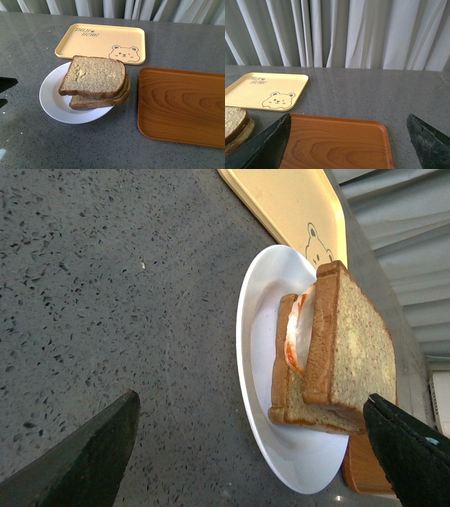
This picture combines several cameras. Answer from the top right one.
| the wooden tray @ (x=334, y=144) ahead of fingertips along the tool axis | 15.3 centimeters |
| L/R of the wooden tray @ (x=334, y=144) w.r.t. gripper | Left |
